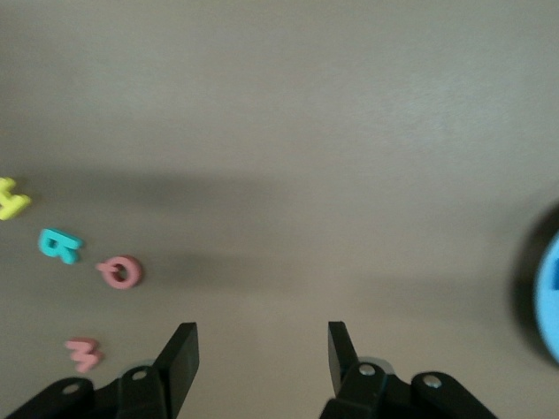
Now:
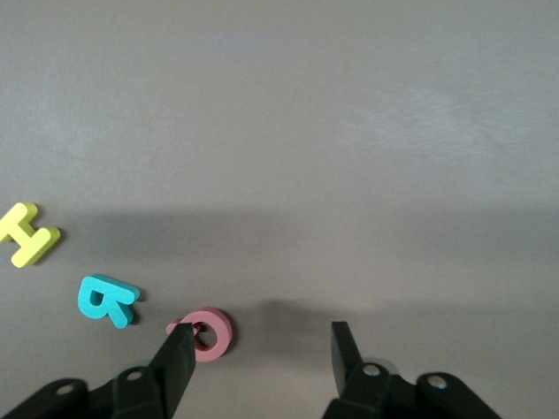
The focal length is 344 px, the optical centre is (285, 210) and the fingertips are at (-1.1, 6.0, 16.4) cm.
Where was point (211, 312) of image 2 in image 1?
[126, 258]
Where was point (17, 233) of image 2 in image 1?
[1, 198]
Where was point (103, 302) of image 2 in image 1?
[56, 246]
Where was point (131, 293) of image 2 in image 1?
[76, 242]
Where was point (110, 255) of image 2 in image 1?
[68, 213]
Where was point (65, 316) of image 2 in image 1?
[28, 253]
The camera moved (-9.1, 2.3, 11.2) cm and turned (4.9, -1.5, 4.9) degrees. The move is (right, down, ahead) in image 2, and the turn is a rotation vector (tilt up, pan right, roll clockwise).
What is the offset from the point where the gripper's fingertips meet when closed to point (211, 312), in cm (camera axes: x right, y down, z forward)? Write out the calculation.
Match in image 1: (126, 258)
Lens distortion: small
Corrected for the turn = (126, 258) rotated by (-4.9, 1.5, -4.9) degrees = (140, 301)
Parallax in x = 140 − 211 = -71 px
Pixels from centre = 140 − 285 = -145 px
Depth = (focal length × move right − pixels from centre × move ahead) ÷ parallax = (344 × (-9.1) − (-145) × 11.2) ÷ (-71) = (-3130.4 − (-1624)) ÷ (-71) = -1506.4 ÷ (-71) = 21.2 cm
Right of the camera = (x − centre x) × depth ÷ focal length = (211 − 285) × 21.2 ÷ 344 = -4.6 cm
Down from the camera = (y − centre y) × depth ÷ focal length = (312 − 210) × 21.2 ÷ 344 = 6.3 cm
Offset = (right, down, depth) − fingertips = (-4.6, 6.3, 21.2) − (-1.1, 6.0, 16.4) = (-3.5, 0.3, 4.8) cm
Between the fingers? no
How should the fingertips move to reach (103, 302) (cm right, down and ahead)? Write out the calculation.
Match in image 1: (56, 246)
Lens distortion: small, but the shift is too small to rely on once the turn is undone
Estimated depth ≈ 20.6 cm
Right of the camera = (x − centre x) × depth ÷ focal length = (103 − 285) × 20.6 ÷ 344 = -10.9 cm
Down from the camera = (y − centre y) × depth ÷ focal length = (302 − 210) × 20.6 ÷ 344 = 5.5 cm
Offset = (right, down, depth) − fingertips = (-10.9, 5.5, 20.6) − (-1.1, 6.0, 16.4) = (-9.8, -0.5, 4.2) cm
Between the fingers? no
